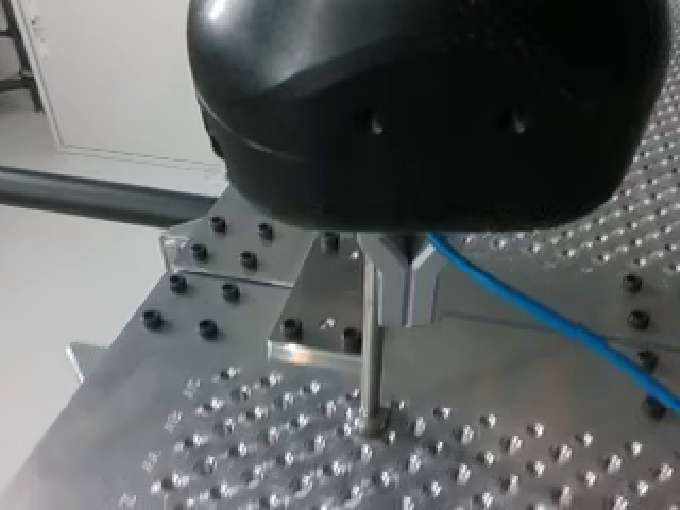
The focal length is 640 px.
### how far is the surface at <574, 355> from the surface at <158, 351> in real life
20.4 centimeters

### Estimate the camera's range to the surface at <239, 481>.
25.8 centimeters

### Which is more close to camera, the surface at <574, 355> or the surface at <105, 334>?
the surface at <574, 355>

### How much distance separates the camera from the surface at <366, 341>?
25.2 centimeters

### Camera-to-surface at <625, 406> range?
28.8 centimeters

### camera distance: the surface at <47, 100> less than the surface at <158, 351>?
no

